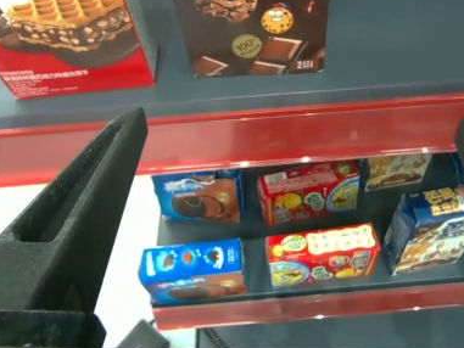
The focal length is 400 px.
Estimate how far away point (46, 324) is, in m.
0.07
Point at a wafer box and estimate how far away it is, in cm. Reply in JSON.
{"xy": [48, 20], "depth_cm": 20.7}
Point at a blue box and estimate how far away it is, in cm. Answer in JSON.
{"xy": [189, 271], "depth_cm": 47.0}
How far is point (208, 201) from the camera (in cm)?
56.7
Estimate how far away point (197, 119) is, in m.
0.24
